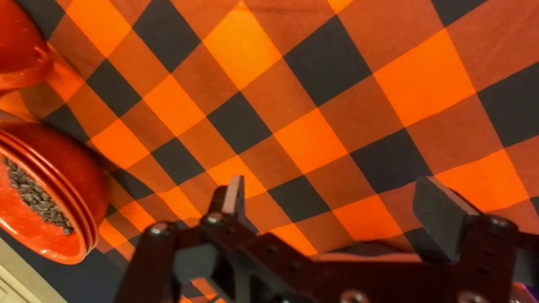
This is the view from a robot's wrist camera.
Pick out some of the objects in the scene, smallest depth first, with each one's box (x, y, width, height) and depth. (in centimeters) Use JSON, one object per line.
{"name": "checkered tablecloth", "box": [0, 0, 539, 268], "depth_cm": 20.1}
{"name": "orange bowl", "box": [0, 0, 53, 92], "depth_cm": 23.8}
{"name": "orange bowl", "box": [0, 122, 109, 142], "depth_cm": 26.6}

